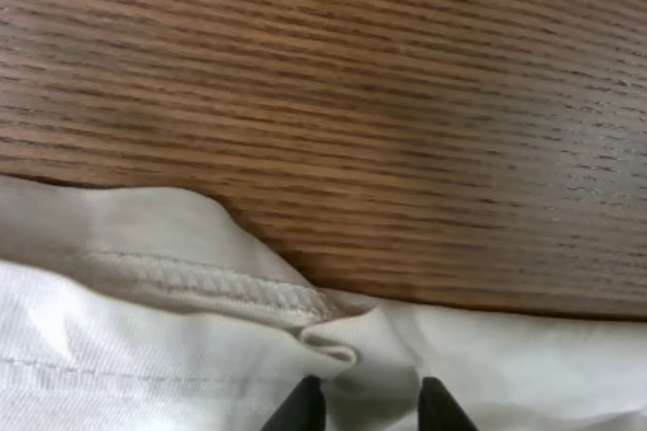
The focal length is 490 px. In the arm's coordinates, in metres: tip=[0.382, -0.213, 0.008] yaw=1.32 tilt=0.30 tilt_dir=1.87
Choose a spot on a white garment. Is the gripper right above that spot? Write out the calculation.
White garment: at (112, 333)
Where the gripper would land: (358, 370)
Error right in the picture ≈ -0.046 m
Error up in the picture ≈ 0.015 m
Picture right, in the arm's axes = (cos(yaw), sin(yaw)) = (cos(1.32), sin(1.32)) = (0.248, 0.969)
Picture up, in the arm's axes = (-sin(yaw), cos(yaw)) = (-0.969, 0.248)
Move = error right × picture right + error up × picture up = -0.046 × (0.248, 0.969) + 0.015 × (-0.969, 0.248) = (-0.026, -0.041) m
Target = tip + move = (0.382, -0.213) + (-0.026, -0.041) = (0.356, -0.254) m
Distance to move = √((-0.026)² + (-0.041)²) = 0.049 m
Lined up (within 0.02 m)? 0.049 ≥ 0.02, so no
